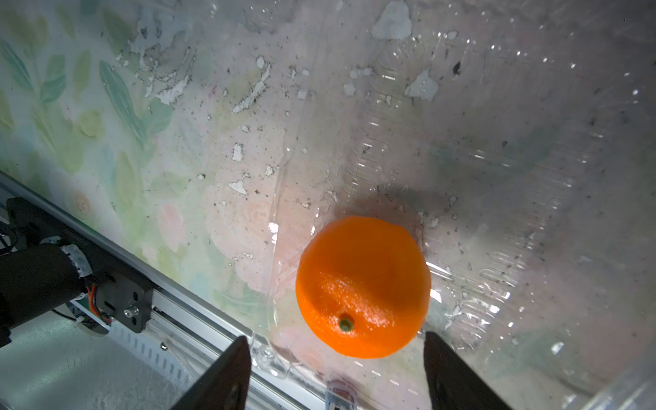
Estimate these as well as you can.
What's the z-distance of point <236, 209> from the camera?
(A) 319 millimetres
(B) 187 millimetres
(B)
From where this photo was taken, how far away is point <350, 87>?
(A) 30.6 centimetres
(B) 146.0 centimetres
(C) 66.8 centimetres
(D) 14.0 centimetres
(D)
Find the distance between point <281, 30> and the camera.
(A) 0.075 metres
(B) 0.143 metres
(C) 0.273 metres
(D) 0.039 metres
(B)
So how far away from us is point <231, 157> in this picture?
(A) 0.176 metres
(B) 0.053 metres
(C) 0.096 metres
(A)
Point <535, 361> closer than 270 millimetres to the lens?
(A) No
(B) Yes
(B)
